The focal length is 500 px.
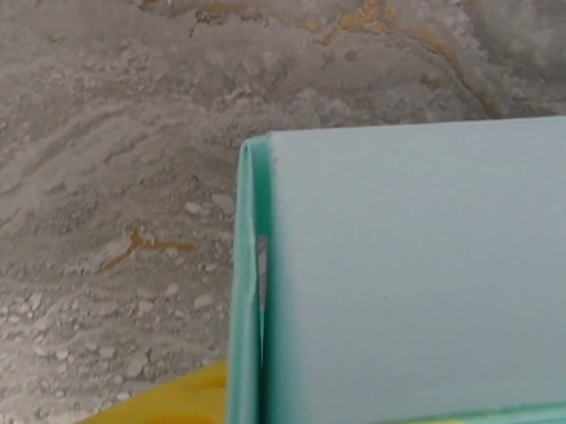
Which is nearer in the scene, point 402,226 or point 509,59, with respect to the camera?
point 402,226

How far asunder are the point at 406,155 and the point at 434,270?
23 mm

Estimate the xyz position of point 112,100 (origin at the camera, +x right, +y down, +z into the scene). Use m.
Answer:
(-0.032, -0.021, 0.091)

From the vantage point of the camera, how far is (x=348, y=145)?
8.4 centimetres

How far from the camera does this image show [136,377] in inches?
4.59

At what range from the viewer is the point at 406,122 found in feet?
0.346

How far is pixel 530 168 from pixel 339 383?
4.7cm

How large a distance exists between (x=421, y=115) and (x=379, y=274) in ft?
0.169

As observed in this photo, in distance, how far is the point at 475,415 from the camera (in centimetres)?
5.7

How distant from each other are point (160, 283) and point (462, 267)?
0.215 feet

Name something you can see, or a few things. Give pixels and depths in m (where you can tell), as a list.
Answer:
- paper box (460, 276): 0.066 m
- card layers (258, 377)

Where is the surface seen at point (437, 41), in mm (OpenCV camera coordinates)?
(31, -34, 100)

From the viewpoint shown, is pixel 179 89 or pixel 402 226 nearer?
pixel 402 226

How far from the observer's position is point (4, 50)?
0.084 m

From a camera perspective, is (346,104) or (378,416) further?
(346,104)

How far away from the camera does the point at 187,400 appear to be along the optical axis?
0.073 meters

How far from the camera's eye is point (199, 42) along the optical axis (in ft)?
0.297

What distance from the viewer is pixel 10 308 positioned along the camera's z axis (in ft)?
0.338
